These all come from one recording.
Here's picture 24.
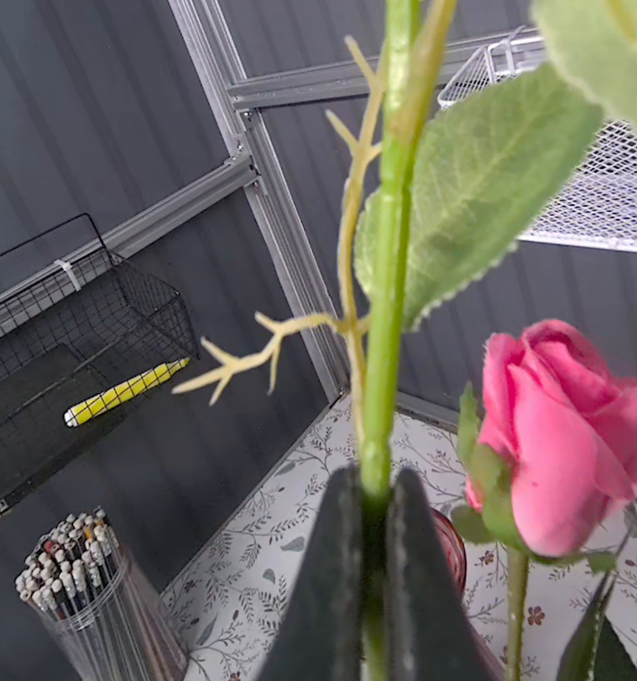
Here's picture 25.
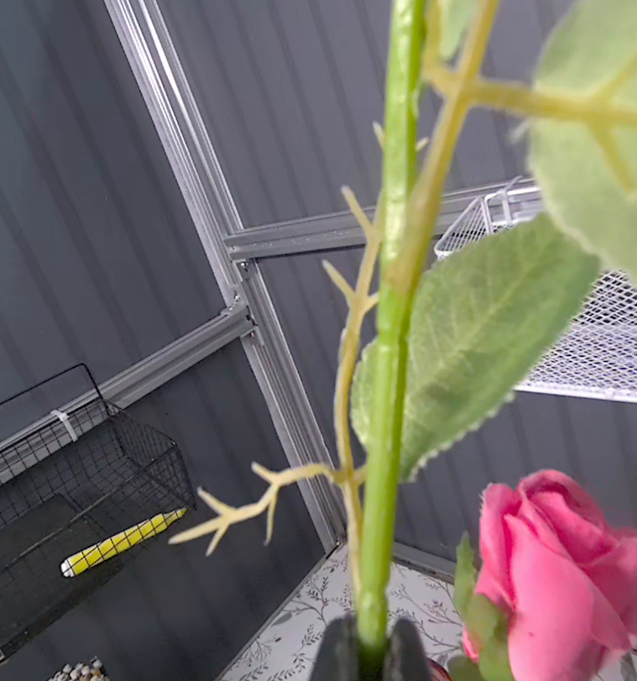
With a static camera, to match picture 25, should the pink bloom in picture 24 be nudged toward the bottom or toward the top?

Toward the bottom.

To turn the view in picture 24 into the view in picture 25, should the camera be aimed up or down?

Up.

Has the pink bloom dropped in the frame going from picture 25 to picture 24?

No.

